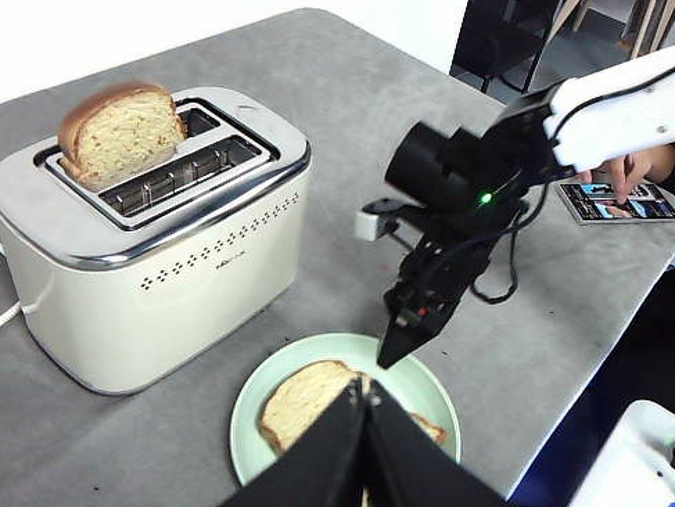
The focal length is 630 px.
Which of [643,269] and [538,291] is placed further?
[643,269]

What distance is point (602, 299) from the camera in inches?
29.15

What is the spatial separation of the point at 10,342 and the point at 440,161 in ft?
1.384

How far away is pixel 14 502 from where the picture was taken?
0.487 m

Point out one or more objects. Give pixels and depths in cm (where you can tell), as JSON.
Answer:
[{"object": "pale green plate", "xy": [426, 387], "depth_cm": 59.3}, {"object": "phone", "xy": [609, 196]}, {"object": "bread", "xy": [302, 399], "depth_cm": 55.9}, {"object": "cream toaster", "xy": [160, 273], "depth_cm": 47.6}]

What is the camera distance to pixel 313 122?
0.927 m

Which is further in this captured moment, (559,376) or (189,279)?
(559,376)

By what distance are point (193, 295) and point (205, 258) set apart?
38 millimetres

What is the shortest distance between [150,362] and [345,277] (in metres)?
0.249

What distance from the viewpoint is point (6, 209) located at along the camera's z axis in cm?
46.5

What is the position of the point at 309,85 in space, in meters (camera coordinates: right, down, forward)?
(-0.043, -0.265, 1.001)

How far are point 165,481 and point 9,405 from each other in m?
0.153

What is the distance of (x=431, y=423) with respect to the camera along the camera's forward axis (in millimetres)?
573

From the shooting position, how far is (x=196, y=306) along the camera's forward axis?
53.6cm

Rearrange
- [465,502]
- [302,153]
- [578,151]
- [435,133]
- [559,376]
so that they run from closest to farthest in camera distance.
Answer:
[465,502] → [578,151] → [435,133] → [302,153] → [559,376]

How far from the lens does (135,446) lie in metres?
0.531

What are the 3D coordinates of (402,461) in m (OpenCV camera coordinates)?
(0.010, 0.031, 0.093)

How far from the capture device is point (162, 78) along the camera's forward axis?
0.952 metres
